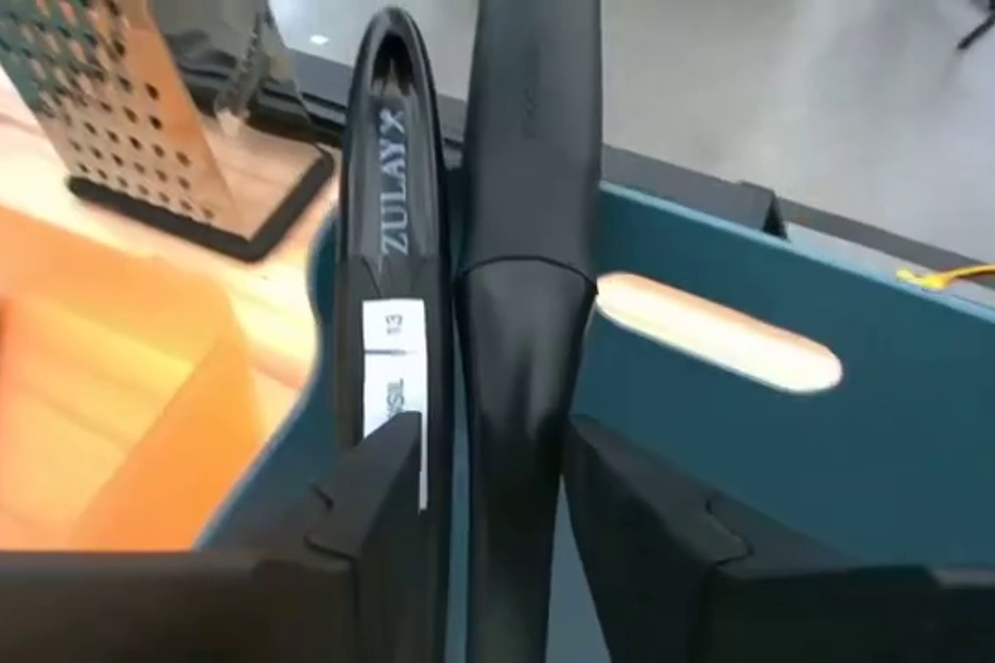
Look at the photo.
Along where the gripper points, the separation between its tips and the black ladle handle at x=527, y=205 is 20mm.
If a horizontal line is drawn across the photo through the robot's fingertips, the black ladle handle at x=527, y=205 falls above it.
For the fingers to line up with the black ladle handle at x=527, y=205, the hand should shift 5mm right.
